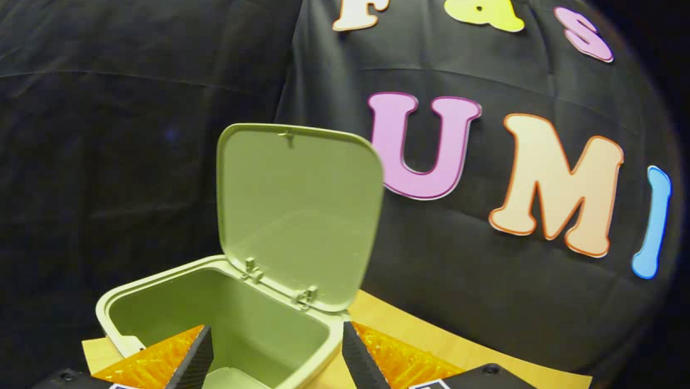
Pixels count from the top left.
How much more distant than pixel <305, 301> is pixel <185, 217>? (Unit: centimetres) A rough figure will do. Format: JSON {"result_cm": 44}
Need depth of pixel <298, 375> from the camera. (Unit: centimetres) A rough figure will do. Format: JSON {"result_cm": 16}
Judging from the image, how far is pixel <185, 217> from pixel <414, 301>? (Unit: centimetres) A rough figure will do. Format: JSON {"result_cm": 71}
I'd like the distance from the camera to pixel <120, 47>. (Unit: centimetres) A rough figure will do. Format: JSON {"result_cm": 43}
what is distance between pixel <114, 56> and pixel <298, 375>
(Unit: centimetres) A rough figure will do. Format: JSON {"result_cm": 82}
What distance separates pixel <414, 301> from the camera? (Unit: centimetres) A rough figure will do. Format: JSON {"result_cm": 68}
